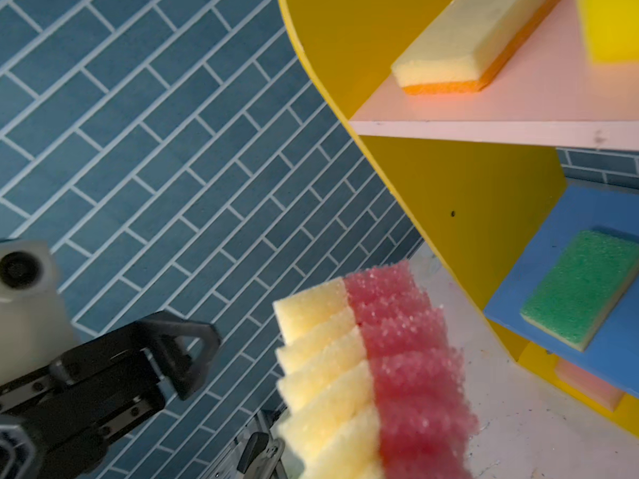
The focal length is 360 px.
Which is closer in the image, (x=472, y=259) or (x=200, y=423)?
(x=472, y=259)

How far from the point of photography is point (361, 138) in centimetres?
29.4

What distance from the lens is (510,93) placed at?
0.160 m

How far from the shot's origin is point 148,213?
0.638 meters

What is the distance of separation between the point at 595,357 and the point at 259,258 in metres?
0.570

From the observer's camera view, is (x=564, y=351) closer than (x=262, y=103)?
Yes

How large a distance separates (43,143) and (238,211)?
0.841ft

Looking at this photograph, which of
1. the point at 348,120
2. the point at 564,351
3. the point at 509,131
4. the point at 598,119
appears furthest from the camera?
the point at 564,351

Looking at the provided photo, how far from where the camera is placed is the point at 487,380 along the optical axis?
1.604 feet

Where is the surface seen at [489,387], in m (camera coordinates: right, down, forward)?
(0.249, 0.204, 0.480)

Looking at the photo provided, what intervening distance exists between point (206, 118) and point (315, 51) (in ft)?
1.333

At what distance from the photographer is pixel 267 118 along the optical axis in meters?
0.662

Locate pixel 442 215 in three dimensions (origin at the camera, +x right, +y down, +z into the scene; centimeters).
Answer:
(12.5, -2.3, 34.6)

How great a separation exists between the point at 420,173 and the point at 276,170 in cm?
40.8

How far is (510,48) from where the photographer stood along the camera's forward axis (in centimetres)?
17.8

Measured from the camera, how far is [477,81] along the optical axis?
176 millimetres

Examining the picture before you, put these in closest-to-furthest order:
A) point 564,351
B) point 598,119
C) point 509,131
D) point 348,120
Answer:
point 598,119 < point 509,131 < point 348,120 < point 564,351

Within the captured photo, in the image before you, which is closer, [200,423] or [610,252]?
[610,252]

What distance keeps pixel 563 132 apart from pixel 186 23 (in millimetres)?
597

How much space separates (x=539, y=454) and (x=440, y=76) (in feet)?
1.427

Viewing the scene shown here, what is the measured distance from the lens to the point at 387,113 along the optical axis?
24.2 centimetres

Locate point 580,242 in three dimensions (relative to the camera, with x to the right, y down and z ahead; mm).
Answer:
(284, 2, 343)

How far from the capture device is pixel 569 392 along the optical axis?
0.391 metres
